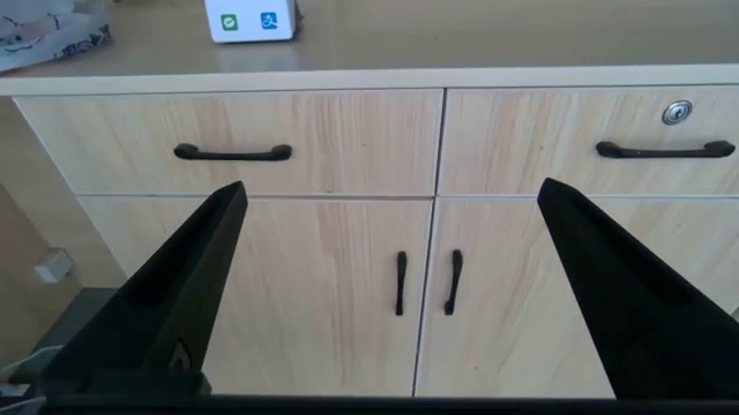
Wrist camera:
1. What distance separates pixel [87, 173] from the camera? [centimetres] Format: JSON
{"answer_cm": 43.4}
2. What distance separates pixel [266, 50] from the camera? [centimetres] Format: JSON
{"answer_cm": 39.1}
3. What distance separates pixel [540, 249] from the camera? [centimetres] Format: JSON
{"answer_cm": 47.7}
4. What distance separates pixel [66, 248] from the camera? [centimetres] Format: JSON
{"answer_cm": 122.3}
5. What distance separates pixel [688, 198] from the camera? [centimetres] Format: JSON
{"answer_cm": 43.1}
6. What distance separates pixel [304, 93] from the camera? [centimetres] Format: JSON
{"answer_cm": 35.6}
